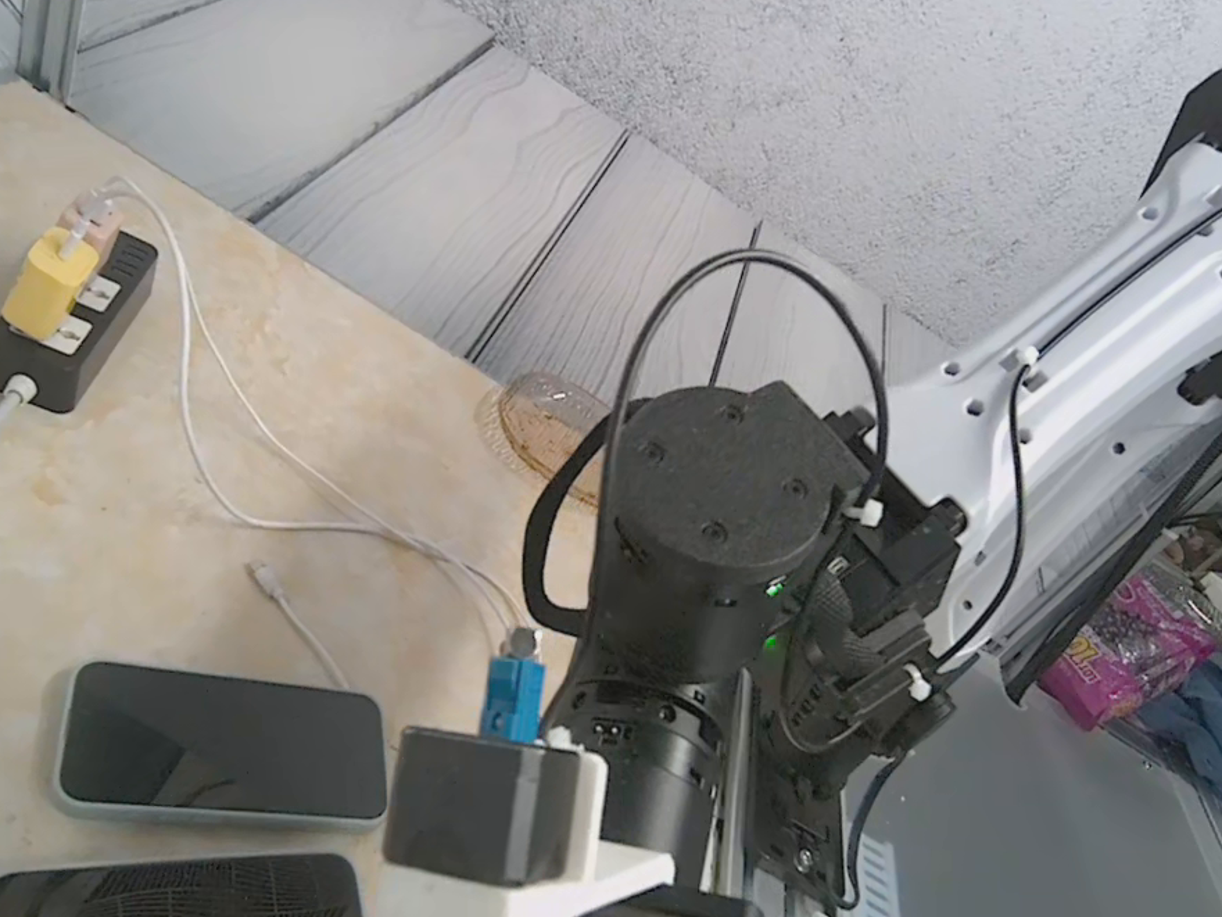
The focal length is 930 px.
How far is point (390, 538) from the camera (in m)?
0.58
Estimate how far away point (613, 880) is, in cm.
20.7
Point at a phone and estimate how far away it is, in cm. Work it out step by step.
Location: (175, 747)
Endpoints: (217, 821), (226, 677)
Apparent span = sqrt((226 - 217)**2 + (821 - 677)**2) = 144 px
Physical span ~ 6.5 cm
Distance = focal length * physical span / apparent span = 930 * 6.5 / 144 = 42.0 cm
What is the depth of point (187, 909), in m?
0.37
